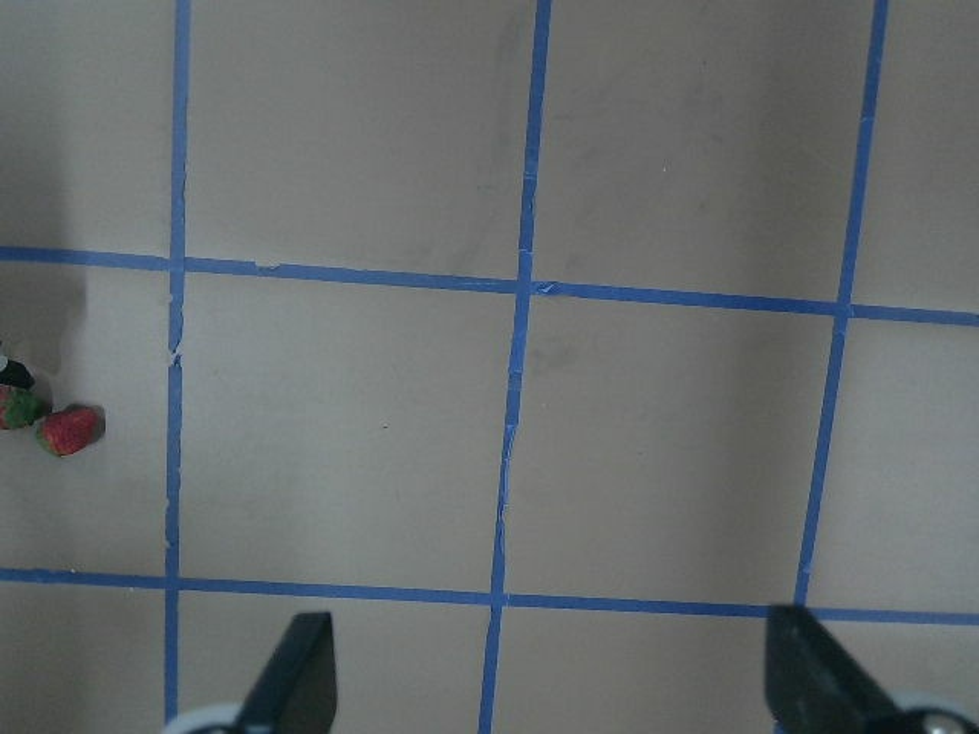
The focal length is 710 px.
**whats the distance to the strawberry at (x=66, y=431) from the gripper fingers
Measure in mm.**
approx. 442 mm

